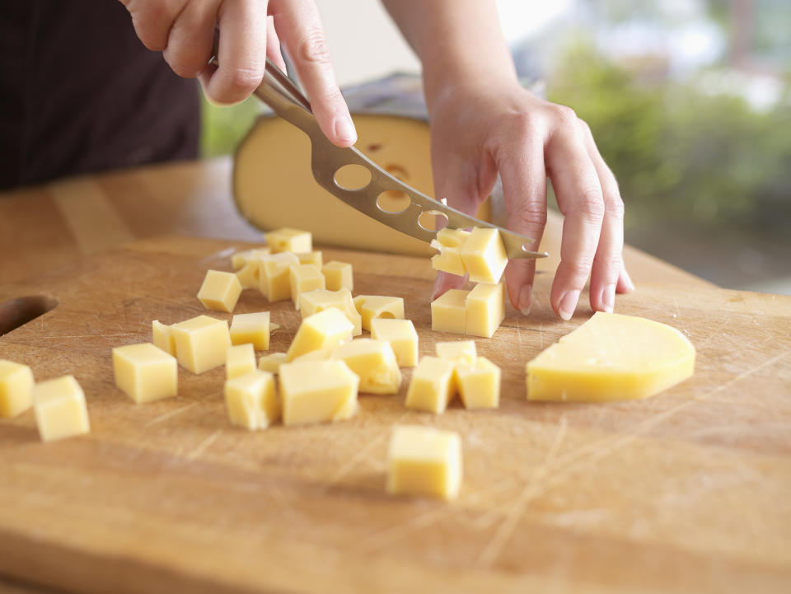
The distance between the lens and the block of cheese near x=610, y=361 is 49 cm.
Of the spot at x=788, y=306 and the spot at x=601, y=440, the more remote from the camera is the spot at x=788, y=306.
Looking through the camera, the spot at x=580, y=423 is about 46 cm away.
